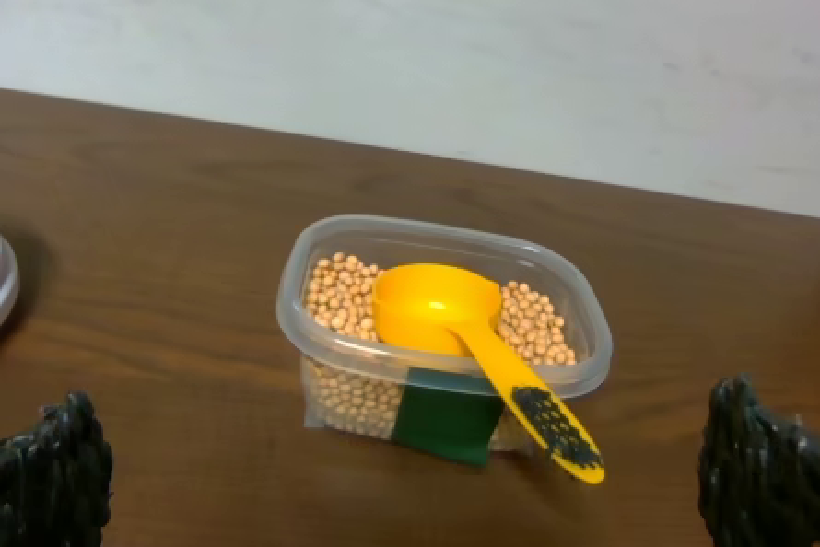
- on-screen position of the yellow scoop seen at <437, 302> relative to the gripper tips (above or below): above
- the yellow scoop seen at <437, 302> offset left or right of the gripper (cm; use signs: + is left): -2.2
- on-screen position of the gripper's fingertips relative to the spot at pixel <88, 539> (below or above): above
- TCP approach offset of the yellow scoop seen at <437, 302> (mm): 193
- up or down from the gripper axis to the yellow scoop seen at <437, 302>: down
